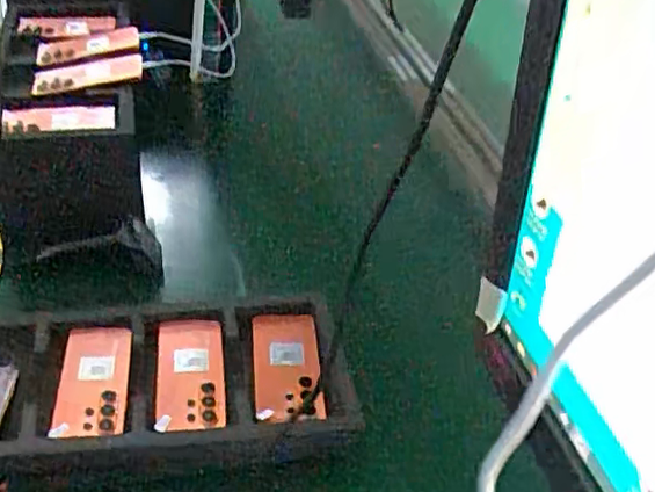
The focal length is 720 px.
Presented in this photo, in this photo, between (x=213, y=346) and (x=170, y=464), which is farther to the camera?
(x=213, y=346)

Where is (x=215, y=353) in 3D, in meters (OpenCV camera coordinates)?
(-0.139, 0.132, 0.868)

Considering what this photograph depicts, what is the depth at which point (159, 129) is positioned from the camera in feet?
4.30

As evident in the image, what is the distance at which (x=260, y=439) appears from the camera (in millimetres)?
767

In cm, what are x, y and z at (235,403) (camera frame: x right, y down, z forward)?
(-11.5, 19.6, 88.4)

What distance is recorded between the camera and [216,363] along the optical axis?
2.825 feet

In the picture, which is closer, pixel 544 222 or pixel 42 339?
pixel 544 222

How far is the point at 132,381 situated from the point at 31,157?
38.7cm

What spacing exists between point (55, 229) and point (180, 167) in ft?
1.35

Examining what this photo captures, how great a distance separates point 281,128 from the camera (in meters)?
1.20

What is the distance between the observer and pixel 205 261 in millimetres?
1490

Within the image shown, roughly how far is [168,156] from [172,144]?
1.25 inches

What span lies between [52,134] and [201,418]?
491 mm

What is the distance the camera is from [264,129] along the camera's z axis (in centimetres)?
121.4

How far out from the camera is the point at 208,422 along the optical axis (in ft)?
2.60

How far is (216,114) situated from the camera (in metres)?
1.25

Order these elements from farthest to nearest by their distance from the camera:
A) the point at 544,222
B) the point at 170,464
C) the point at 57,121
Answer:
the point at 57,121 → the point at 170,464 → the point at 544,222

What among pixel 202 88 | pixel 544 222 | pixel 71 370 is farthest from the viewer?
pixel 202 88

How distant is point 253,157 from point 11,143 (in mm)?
433

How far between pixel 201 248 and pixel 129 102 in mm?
365

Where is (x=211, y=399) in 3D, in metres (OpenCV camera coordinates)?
(-0.135, 0.178, 0.815)

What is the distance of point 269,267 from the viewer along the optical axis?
1.44 metres
